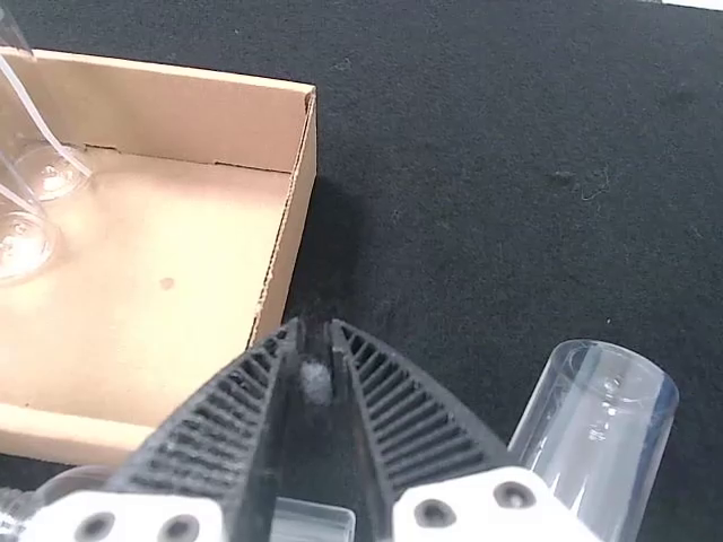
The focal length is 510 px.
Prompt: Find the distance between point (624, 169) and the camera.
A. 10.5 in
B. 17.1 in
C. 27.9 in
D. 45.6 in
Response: A.

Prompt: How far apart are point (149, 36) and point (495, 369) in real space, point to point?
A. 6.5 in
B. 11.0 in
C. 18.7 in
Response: B.

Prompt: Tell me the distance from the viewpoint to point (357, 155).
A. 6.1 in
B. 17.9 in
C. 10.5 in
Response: C.

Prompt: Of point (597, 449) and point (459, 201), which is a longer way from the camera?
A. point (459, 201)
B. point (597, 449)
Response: A.

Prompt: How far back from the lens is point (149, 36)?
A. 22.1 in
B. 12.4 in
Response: B.

